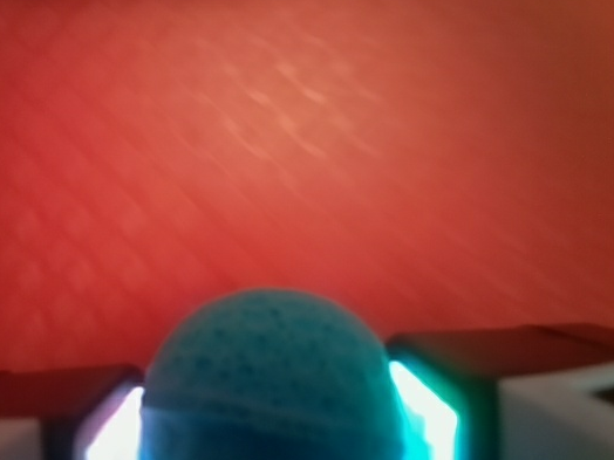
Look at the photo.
Q1. What's the camera depth reading for point (115, 203)? Reply in plain English.
A1. The depth of point (115, 203) is 8.6 centimetres.

Q2. Estimate the camera's range to point (544, 272). Reply in plain English.
A2. The camera is separated from point (544, 272) by 9.9 centimetres.

Q3. Would you say point (294, 232) sits under 5.8 centimetres away from the camera? Return a boolean.
A3. false

Q4. How far does the camera sit from point (486, 111)? Reply in plain English.
A4. Point (486, 111) sits 9.8 centimetres from the camera.

Q5. i need the depth for point (383, 263)
Reply in plain English.
A5. The image puts point (383, 263) at a depth of 9.3 centimetres.

Q6. Compute the depth of point (561, 233) in camera coordinates. Reply in plain English.
A6. The camera is separated from point (561, 233) by 10.0 centimetres.

Q7. depth of point (50, 166)
Reply in plain English.
A7. Relative to the camera, point (50, 166) sits at a depth of 8.4 centimetres.

